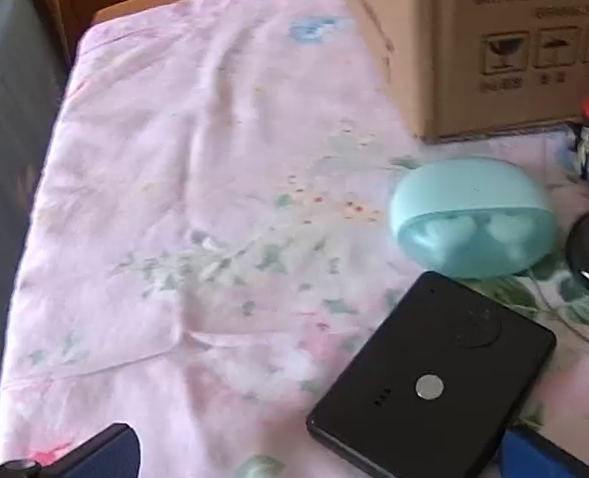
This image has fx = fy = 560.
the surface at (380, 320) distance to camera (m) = 0.178
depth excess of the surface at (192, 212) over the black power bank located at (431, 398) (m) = 0.078
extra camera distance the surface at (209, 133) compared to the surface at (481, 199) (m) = 0.084
